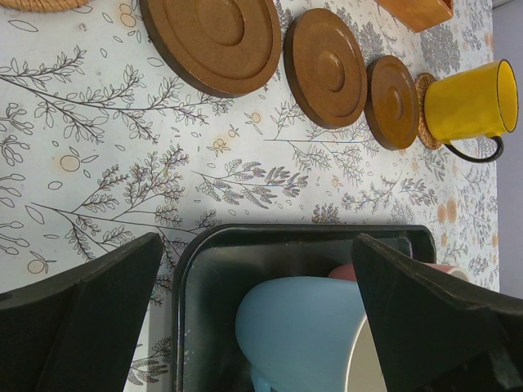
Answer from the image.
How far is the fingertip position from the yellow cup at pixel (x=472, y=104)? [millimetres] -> 361 millimetres.
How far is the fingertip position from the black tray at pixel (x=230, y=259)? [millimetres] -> 84 millimetres.
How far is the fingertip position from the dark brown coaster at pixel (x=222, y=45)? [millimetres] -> 151 millimetres.
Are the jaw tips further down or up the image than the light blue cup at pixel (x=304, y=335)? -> Up.
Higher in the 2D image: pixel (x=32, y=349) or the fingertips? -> The fingertips.
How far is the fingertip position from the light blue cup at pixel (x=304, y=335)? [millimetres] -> 61 millimetres.
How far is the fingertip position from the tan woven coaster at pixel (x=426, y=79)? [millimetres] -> 409 millimetres.
